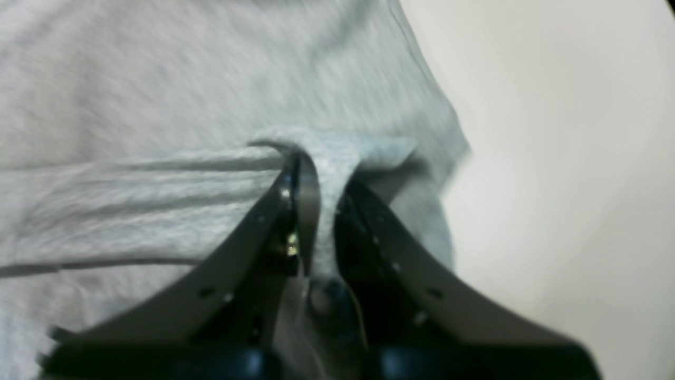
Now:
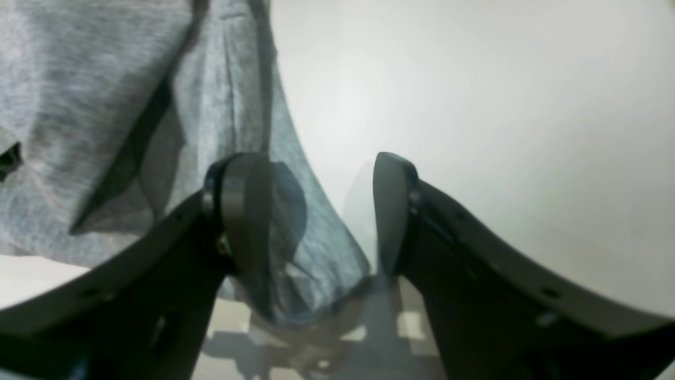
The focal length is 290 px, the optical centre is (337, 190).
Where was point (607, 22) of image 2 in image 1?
[648, 311]
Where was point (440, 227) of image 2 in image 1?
on the gripper
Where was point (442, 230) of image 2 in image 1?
on the gripper
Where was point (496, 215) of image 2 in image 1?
out of view
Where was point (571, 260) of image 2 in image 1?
out of view
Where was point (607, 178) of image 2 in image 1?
out of view
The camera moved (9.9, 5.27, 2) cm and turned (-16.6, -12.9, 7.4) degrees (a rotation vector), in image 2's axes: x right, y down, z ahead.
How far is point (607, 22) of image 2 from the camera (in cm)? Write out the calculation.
In image 1: (648, 311)
Lens distortion: too large to triangulate
Estimated depth ≈ 8.8 cm
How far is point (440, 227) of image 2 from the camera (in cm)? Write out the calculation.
In image 1: it moves with the camera, so can't triangulate
Estimated depth ≈ 7.0 cm
